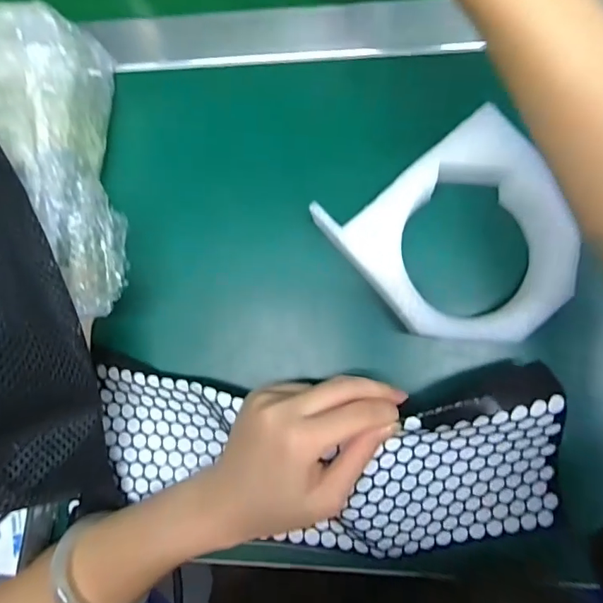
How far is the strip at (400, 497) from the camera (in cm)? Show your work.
Edge pixels: (104, 443), (557, 452)
Real span ≈ 28.1 cm
Span in pixels = √((557 - 104)² + (452 - 443)²) = 453 px
Focal length ≈ 460 px
Distance = focal length × real span / span in pixels = 460 × 28.1 / 453 = 28.5 cm
